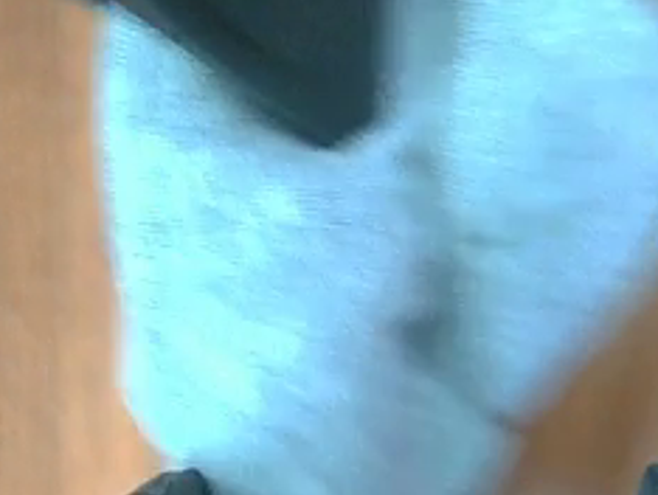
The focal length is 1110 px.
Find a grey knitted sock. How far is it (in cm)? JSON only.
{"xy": [347, 322], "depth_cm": 14.3}
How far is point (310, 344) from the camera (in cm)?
14.2
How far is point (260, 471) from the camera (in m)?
0.143
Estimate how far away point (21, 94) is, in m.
0.206
